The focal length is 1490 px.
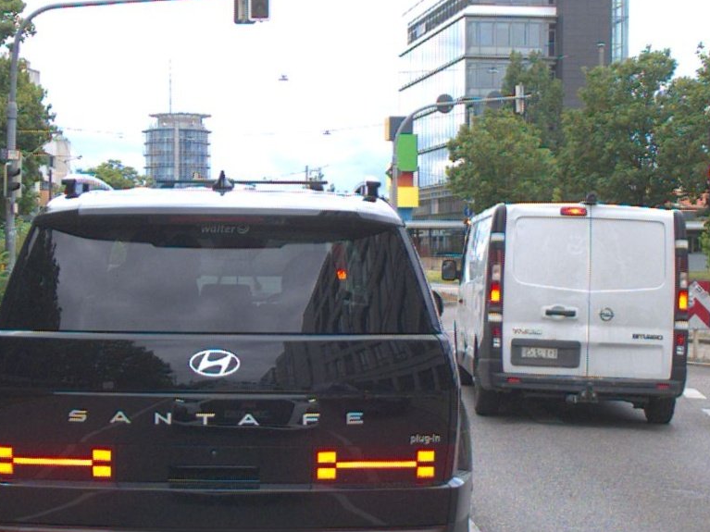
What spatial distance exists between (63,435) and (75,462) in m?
0.09

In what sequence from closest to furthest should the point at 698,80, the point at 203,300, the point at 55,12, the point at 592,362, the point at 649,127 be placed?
1. the point at 203,300
2. the point at 592,362
3. the point at 55,12
4. the point at 698,80
5. the point at 649,127

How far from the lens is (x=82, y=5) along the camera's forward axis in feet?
93.2

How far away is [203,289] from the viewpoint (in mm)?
6814

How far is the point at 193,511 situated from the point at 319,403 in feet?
1.76

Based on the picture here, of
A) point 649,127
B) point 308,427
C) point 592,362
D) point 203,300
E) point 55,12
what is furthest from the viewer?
point 649,127

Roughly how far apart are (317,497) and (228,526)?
31 cm

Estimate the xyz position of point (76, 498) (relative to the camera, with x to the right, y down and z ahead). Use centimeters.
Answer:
(-91, 72, 487)

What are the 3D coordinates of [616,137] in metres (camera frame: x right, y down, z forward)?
(11.76, -5.54, 68.25)

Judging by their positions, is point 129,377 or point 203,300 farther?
point 203,300

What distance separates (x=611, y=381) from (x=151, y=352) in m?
9.03

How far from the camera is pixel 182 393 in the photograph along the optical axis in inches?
189

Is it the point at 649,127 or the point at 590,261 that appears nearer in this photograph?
the point at 590,261

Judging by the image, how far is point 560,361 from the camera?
13.5 meters

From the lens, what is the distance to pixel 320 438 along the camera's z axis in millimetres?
4923

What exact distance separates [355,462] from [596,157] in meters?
64.6

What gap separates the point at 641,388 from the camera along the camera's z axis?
13388 millimetres

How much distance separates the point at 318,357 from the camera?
190 inches

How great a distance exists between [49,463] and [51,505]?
0.13 meters

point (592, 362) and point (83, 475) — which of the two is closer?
point (83, 475)

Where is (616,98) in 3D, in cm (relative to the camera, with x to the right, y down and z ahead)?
(1162, -714, 6731)

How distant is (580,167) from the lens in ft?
222

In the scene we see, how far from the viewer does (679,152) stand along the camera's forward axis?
60555 mm
